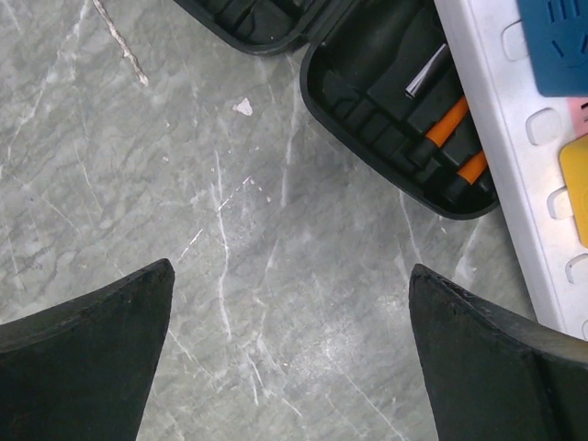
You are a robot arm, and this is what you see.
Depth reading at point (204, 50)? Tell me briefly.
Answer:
25.7 cm or so.
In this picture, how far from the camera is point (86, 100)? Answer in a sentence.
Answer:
It's roughly 26.8 cm from the lens.
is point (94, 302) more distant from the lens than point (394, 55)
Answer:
No
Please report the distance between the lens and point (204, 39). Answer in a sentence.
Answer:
Point (204, 39) sits about 25.6 cm away.
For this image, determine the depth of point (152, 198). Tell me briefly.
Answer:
Estimated at 27.5 cm.
